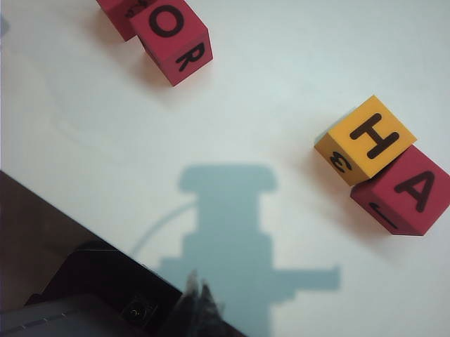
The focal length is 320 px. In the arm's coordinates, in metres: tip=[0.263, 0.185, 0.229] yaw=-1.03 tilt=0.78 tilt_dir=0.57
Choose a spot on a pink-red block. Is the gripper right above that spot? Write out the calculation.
Pink-red block: pixel (404, 190)
Going straight down, the gripper lands at: (228, 259)
Error right in the picture: about 0.137 m
Error up in the picture: about 0.057 m
Picture right, in the arm's axes = (cos(yaw), sin(yaw)) = (cos(-1.03), sin(-1.03)) = (0.515, -0.857)
Picture up, in the arm's axes = (-sin(yaw), cos(yaw)) = (0.857, 0.515)
Move = error right * picture right + error up * picture up = 0.137 * (0.515, -0.857) + 0.057 * (0.857, 0.515) = (0.119, -0.088) m
Goal = tip + move = (0.263, 0.185) + (0.119, -0.088) = (0.382, 0.097) m
Distance to move = sqrt(0.119^2 + (-0.088)^2) = 0.148 m
Lined up (within 0.02 m)? 0.148 >= 0.02, so no
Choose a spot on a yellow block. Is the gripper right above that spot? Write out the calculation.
Yellow block: pixel (365, 140)
Going straight down, the gripper lands at: (228, 259)
Error right in the picture: about 0.110 m
Error up in the picture: about 0.096 m
Picture right, in the arm's axes = (cos(yaw), sin(yaw)) = (cos(-1.03), sin(-1.03)) = (0.515, -0.857)
Picture up, in the arm's axes = (-sin(yaw), cos(yaw)) = (0.857, 0.515)
Move = error right * picture right + error up * picture up = 0.110 * (0.515, -0.857) + 0.096 * (0.857, 0.515) = (0.139, -0.045) m
Goal = tip + move = (0.263, 0.185) + (0.139, -0.045) = (0.402, 0.140) m
Distance to move = sqrt(0.139^2 + (-0.045)^2) = 0.146 m
Lined up (within 0.02 m)? 0.146 >= 0.02, so no
